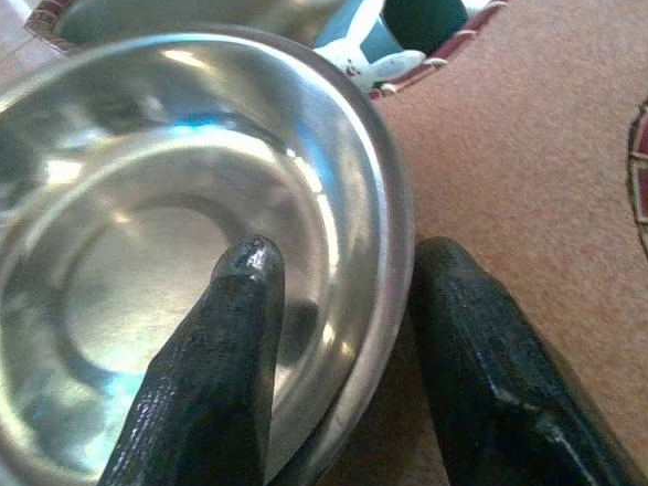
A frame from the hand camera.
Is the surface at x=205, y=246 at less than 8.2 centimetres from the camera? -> nope
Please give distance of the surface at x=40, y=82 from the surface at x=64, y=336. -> Taking depth into account, the surface at x=40, y=82 and the surface at x=64, y=336 are 8.6 centimetres apart.
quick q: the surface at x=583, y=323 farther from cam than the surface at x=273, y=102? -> nope
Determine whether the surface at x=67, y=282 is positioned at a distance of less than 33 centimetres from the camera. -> yep
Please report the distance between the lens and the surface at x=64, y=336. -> The distance between the lens and the surface at x=64, y=336 is 13.5 centimetres.
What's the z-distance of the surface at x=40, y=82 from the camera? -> The distance from the camera to the surface at x=40, y=82 is 14.7 centimetres.
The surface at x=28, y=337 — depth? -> The picture puts the surface at x=28, y=337 at a depth of 13.5 centimetres.
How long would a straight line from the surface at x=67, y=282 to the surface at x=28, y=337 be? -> The real-world distance between the surface at x=67, y=282 and the surface at x=28, y=337 is approximately 2.0 centimetres.
